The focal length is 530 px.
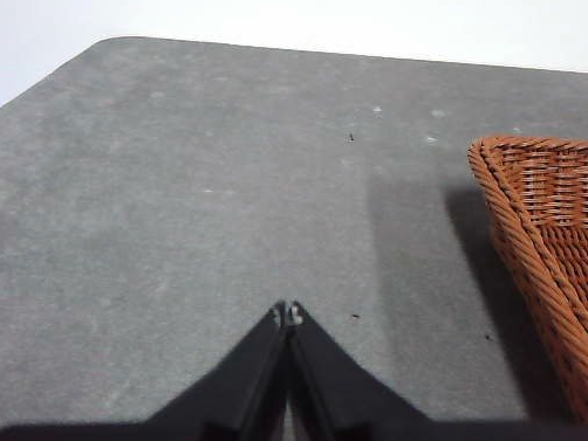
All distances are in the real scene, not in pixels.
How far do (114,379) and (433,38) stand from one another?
0.623 metres

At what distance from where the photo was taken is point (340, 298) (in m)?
0.316

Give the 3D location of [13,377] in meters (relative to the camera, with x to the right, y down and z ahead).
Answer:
(-0.133, 0.074, 0.253)

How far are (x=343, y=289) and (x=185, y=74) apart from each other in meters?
0.402

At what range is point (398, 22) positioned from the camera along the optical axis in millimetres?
704

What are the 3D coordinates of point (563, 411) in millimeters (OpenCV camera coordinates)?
(129, 92, 260)

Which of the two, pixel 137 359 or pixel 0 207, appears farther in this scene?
pixel 0 207

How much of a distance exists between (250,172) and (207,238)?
0.097m

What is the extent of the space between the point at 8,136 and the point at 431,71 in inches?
19.65

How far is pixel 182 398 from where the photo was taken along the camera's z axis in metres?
0.086

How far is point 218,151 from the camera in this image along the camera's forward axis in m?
0.462

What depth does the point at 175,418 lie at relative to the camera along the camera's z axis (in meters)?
0.079

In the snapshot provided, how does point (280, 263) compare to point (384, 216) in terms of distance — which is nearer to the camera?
point (280, 263)

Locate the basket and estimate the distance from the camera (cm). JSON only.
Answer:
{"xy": [578, 235], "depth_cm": 37.5}

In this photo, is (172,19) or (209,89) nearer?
(209,89)

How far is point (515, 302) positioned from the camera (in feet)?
1.062

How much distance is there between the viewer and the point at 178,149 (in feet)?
1.512

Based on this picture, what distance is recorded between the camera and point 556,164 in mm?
375
